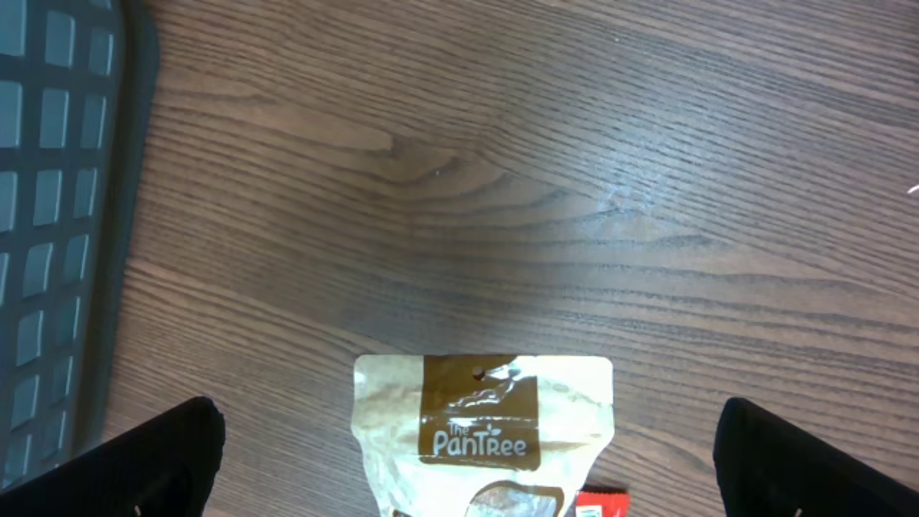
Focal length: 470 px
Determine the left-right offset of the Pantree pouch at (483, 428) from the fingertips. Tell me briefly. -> Measured left/right from the fingertips, the Pantree pouch at (483, 428) sits 13 millimeters to the right.
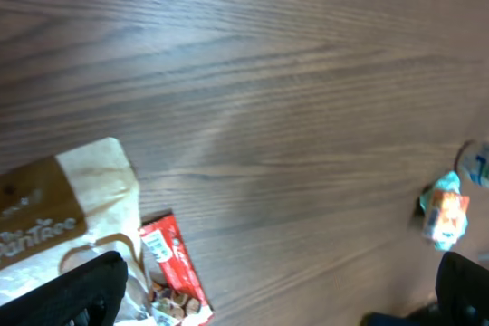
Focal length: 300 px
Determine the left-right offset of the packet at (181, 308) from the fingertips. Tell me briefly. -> Measured left/right from the fingertips, the packet at (181, 308) sits 95 millimeters to the left.
